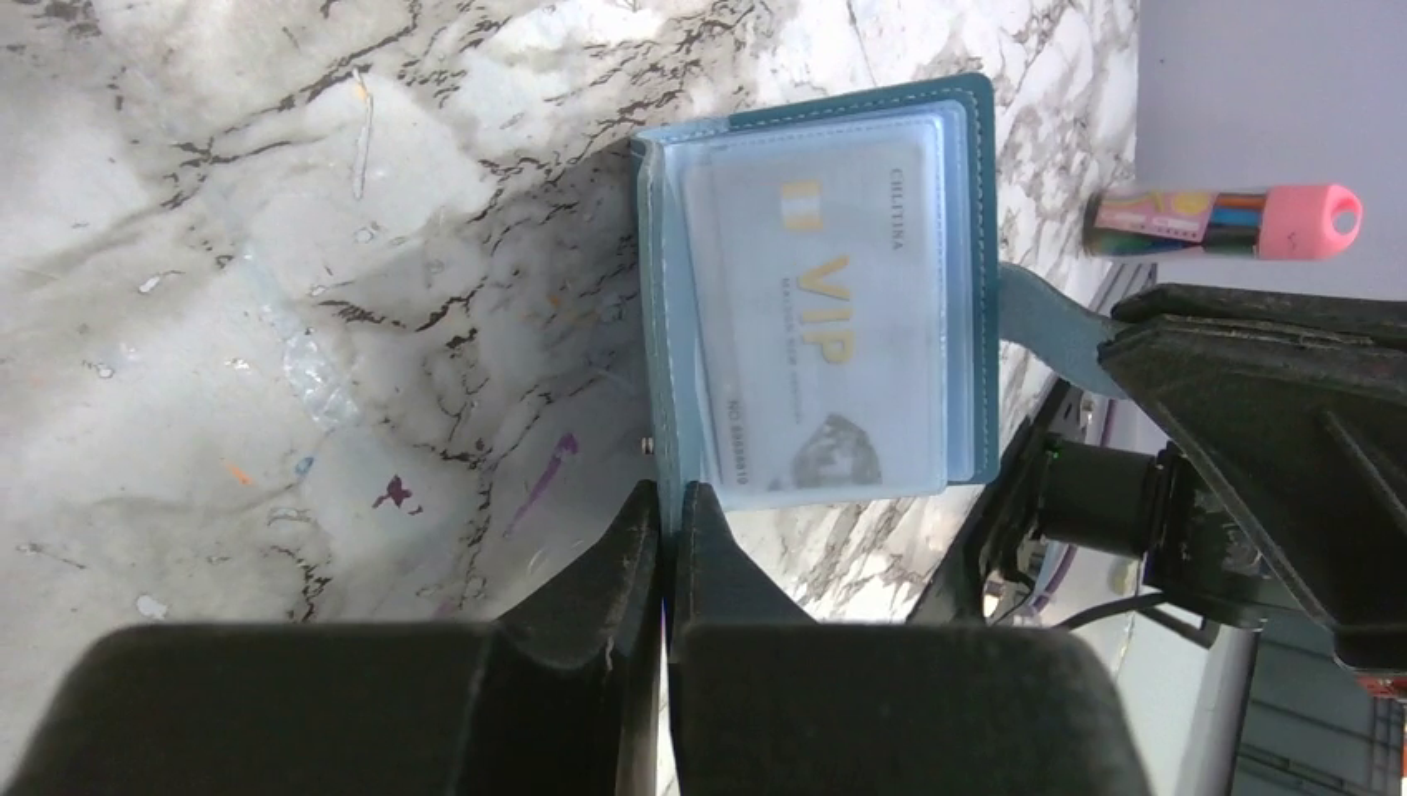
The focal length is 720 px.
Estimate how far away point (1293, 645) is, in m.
2.194
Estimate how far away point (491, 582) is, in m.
0.151
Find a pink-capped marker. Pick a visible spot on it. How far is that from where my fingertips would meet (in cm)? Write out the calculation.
Where the fingertips would meet: at (675, 497), depth: about 14.9 cm
Pink-capped marker: at (1306, 208), depth: about 39.2 cm
Ahead = object depth - fingertip depth = 39.2 - 14.9 = 24.3 cm
Right of the fingertips: about 33.6 cm
Down from the fingertips: about -12.8 cm
Total distance = sqrt(ahead^2 + right^2 + down^2) = sqrt(24.3^2 + 33.6^2 + (-12.8)^2) = 43.4 cm
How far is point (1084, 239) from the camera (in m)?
0.471
